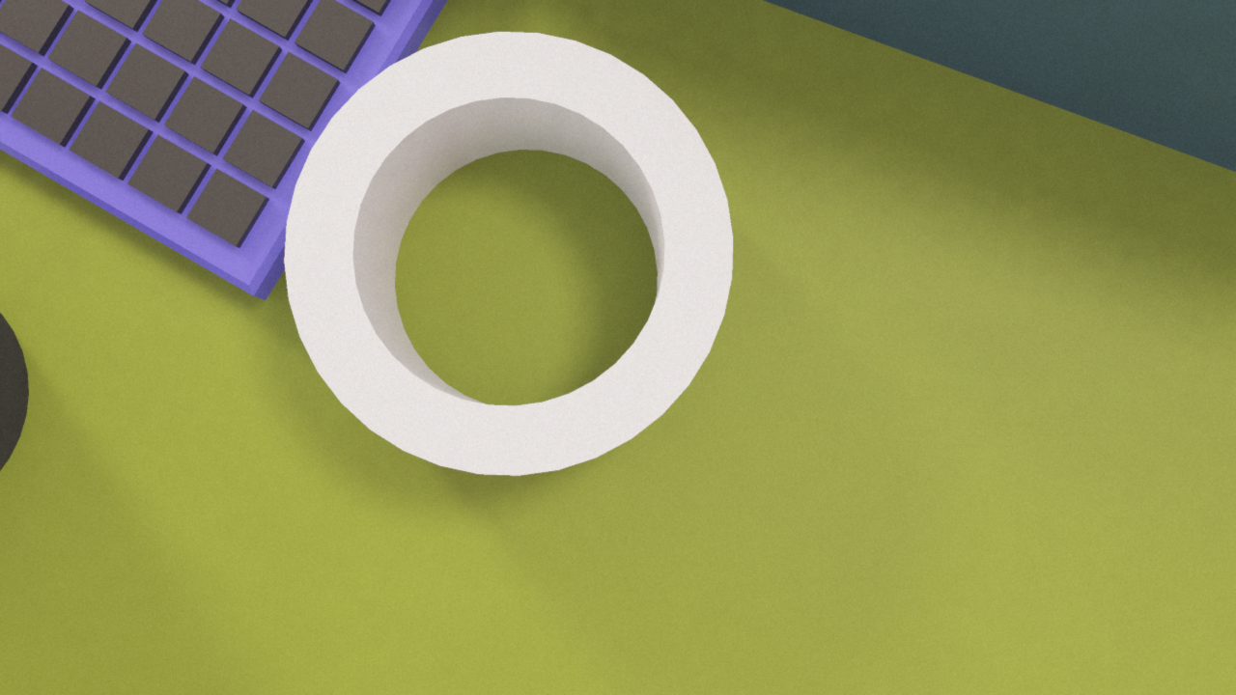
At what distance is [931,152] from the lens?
305mm

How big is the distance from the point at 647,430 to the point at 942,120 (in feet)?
0.411

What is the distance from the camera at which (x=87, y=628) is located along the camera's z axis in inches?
11.60

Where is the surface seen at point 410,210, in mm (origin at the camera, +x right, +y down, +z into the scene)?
(-59, -39, 300)

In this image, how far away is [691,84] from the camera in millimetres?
307

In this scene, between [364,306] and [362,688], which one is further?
[362,688]

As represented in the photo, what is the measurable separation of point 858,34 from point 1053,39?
58 mm

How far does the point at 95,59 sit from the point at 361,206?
0.100 metres

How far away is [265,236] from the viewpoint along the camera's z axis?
0.949 ft

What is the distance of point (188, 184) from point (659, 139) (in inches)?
5.19

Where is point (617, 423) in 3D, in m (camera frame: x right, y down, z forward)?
(0.000, 0.018, 0.251)

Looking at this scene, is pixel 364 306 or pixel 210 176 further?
pixel 210 176

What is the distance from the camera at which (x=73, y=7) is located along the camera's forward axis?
294 millimetres

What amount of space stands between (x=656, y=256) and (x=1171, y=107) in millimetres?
145

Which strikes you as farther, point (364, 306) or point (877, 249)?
point (877, 249)

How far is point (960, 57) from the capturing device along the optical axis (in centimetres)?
29.8

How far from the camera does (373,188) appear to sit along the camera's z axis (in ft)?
0.853

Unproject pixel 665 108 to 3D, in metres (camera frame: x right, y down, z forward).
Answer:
(0.012, -0.059, 0.257)

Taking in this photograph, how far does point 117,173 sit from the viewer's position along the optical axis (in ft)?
0.944

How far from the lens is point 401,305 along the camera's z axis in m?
0.302

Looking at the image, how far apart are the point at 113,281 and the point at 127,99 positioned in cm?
5.2
